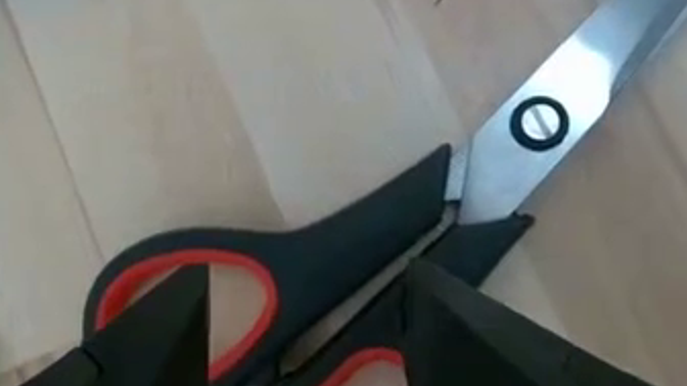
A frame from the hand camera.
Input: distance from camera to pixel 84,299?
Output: 15.0 centimeters.
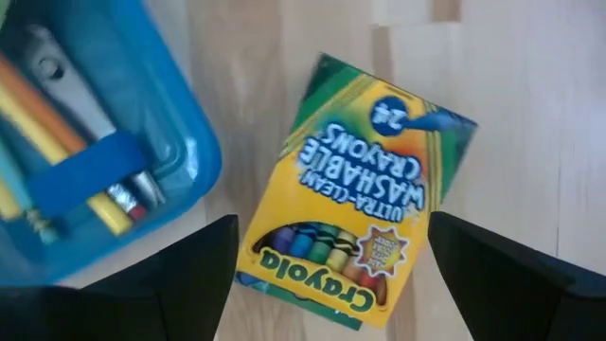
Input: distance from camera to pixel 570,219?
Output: 15.8 centimeters.
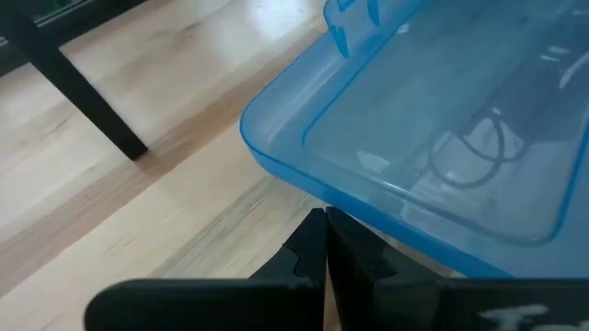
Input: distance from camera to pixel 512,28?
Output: 17.1 centimeters.
